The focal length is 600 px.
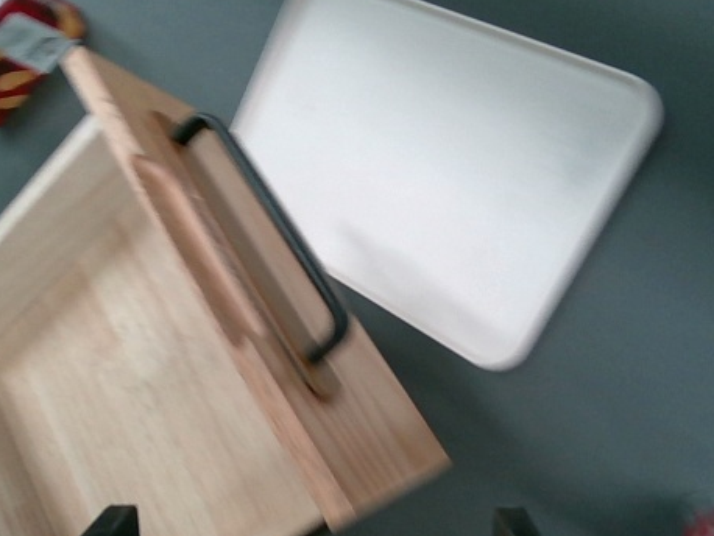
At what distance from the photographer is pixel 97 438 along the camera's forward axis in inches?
16.22

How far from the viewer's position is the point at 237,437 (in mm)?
360

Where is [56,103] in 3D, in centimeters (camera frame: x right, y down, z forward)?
(-38.2, -20.9, 77.0)

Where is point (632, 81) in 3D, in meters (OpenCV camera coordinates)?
(0.221, -0.149, 0.496)

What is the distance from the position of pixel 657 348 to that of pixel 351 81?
0.369 meters

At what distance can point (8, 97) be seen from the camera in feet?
2.464

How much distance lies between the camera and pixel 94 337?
1.397 feet

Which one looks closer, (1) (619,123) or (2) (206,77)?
(1) (619,123)

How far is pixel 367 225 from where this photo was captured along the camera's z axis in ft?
1.924

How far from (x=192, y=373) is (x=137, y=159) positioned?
162 millimetres

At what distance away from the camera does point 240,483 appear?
35.6 centimetres

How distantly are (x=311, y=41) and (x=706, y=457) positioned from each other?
1.703ft

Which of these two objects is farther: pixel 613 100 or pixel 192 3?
pixel 192 3

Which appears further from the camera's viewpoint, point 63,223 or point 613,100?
point 613,100

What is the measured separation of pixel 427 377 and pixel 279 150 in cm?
27.9

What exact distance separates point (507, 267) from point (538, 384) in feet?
0.342

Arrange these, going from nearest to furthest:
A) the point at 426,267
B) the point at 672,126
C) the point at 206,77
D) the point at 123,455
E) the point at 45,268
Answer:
1. the point at 123,455
2. the point at 45,268
3. the point at 672,126
4. the point at 426,267
5. the point at 206,77

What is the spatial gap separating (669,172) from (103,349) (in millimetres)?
450

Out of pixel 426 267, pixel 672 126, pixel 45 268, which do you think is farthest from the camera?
pixel 426 267

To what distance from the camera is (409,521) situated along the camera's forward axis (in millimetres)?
548

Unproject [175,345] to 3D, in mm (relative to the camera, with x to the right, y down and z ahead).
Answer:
(-120, 51, 393)

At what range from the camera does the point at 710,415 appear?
454 mm

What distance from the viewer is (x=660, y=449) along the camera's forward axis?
0.466m
